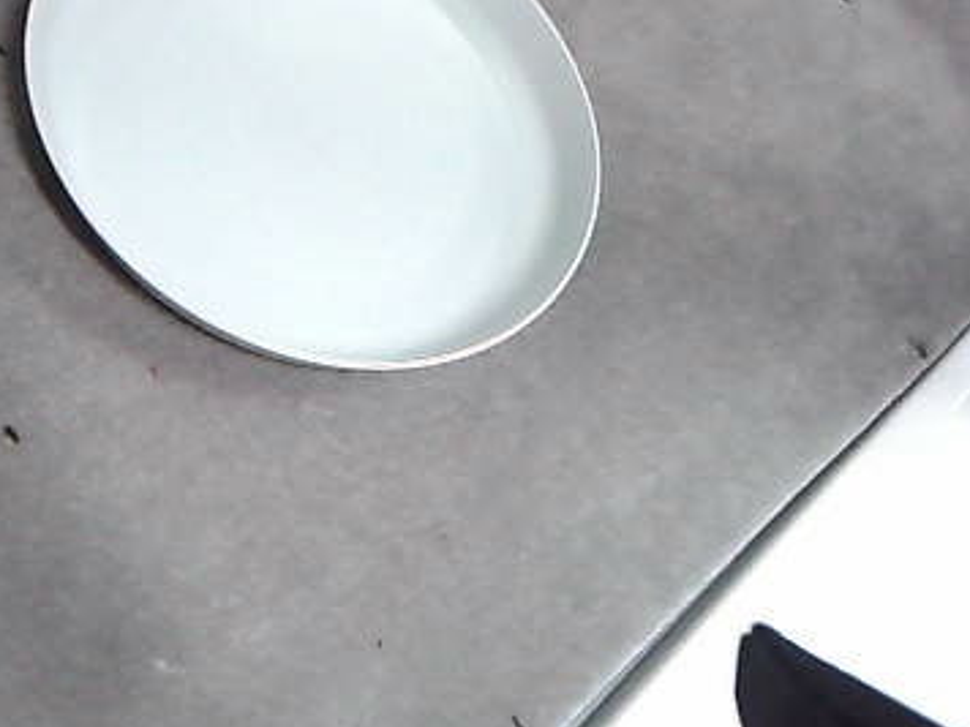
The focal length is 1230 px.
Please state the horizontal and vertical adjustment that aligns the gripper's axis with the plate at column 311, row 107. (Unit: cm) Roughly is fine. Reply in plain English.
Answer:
Jog 0 centimetres left and 1 centimetre up.
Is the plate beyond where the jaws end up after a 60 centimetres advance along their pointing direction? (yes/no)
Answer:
No.
